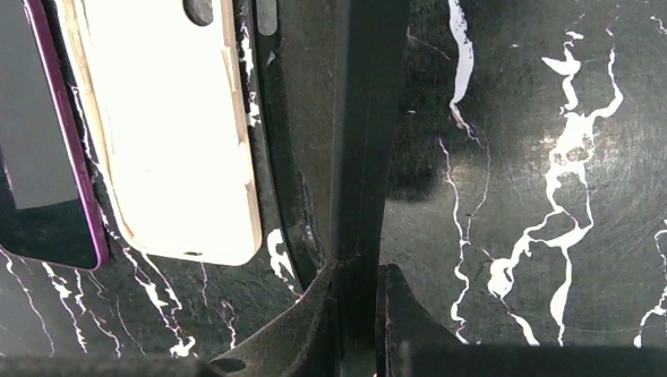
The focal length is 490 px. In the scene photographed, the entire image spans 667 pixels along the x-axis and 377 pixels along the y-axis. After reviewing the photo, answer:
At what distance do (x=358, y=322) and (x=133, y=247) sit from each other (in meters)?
0.202

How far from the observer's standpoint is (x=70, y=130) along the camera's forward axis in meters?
0.252

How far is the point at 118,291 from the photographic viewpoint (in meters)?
0.296

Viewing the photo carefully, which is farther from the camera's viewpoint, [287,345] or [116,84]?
[116,84]

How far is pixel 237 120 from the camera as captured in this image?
22.0 centimetres

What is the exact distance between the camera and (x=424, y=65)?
191mm

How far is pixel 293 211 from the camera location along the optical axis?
23.5cm

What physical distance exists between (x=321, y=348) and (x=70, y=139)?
21.5cm

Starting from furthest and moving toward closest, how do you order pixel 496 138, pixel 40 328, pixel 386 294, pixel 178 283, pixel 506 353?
pixel 40 328
pixel 178 283
pixel 496 138
pixel 386 294
pixel 506 353

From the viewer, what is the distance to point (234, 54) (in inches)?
8.27

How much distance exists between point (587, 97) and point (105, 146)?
214mm

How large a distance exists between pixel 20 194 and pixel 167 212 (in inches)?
3.34

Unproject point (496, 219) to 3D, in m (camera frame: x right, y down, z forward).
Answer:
(0.070, 0.013, 0.204)

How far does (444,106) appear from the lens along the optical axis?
194mm

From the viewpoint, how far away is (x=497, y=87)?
18.5 centimetres

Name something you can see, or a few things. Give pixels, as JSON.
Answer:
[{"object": "black phone case", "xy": [325, 75]}]

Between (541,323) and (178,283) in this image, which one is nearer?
(541,323)

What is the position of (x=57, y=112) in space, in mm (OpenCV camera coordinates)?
(-131, -36, 251)
